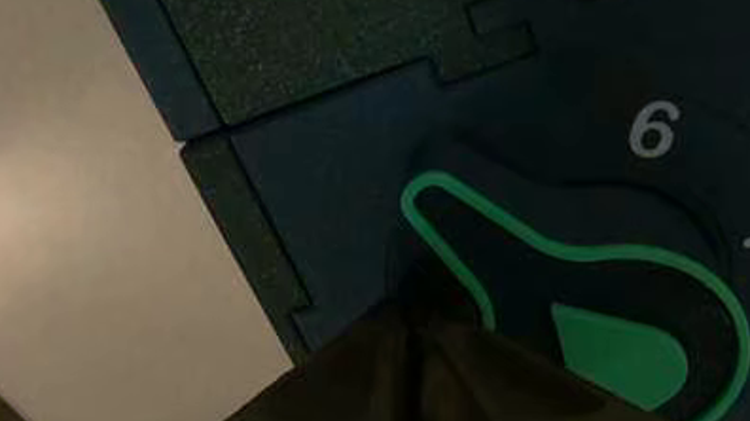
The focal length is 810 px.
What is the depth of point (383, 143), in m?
0.136
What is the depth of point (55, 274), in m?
0.267
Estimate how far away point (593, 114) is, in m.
0.129
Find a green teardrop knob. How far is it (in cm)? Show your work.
Position in the image: (618, 332)
Edge pixels: (402, 201), (748, 374)
Apparent size = √((748 - 402)² + (374 - 201)²) = 387 px
True size ≈ 5.9 cm
Distance from the camera = focal length · true size / apparent size = 810 · 5.9 / 387 = 12.3 cm
